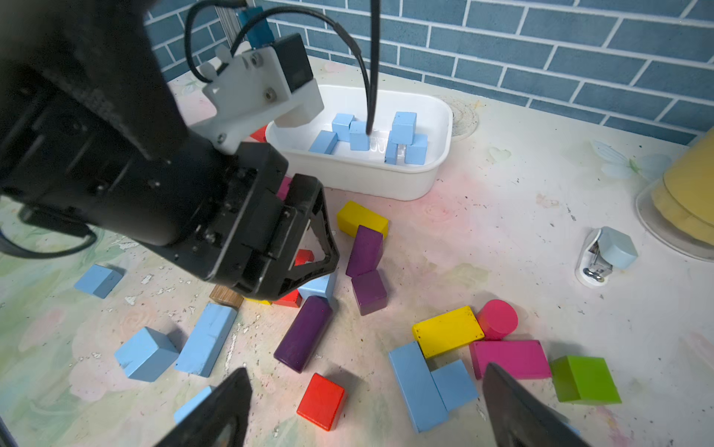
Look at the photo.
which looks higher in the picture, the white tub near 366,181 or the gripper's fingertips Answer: the white tub near 366,181
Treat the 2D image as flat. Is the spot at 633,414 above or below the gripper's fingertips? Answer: below
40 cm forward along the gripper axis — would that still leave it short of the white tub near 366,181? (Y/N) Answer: N
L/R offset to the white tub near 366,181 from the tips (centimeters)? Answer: 0.5 right
